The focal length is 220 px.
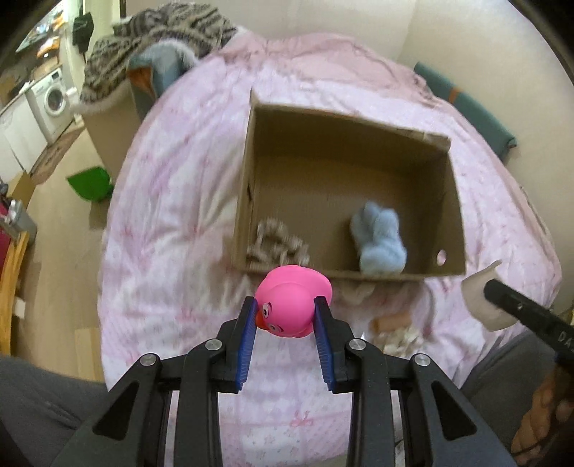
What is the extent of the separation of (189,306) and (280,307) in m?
0.176

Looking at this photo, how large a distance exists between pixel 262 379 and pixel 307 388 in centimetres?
5.1

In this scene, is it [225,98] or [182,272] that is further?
[225,98]

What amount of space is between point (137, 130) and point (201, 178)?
502 mm

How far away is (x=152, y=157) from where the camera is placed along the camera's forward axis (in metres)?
0.307

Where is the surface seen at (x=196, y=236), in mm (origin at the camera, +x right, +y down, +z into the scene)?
(-125, -10, 296)

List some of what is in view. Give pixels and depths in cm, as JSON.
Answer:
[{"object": "cardboard box", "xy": [359, 122], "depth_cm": 22.9}]

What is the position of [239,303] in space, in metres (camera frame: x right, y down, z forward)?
(-0.053, 0.070, 0.252)

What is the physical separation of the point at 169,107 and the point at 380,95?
88.4 cm

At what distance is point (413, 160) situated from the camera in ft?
0.924

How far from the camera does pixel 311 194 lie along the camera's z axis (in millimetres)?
313

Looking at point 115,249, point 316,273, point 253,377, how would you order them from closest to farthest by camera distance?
point 316,273, point 253,377, point 115,249

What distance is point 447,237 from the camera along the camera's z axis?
25.2cm

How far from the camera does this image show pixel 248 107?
471 millimetres

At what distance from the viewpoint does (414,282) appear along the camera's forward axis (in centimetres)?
29.0

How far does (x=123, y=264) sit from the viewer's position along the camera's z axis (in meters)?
0.264

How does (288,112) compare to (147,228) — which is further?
(147,228)

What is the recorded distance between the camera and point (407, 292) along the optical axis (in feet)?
0.922
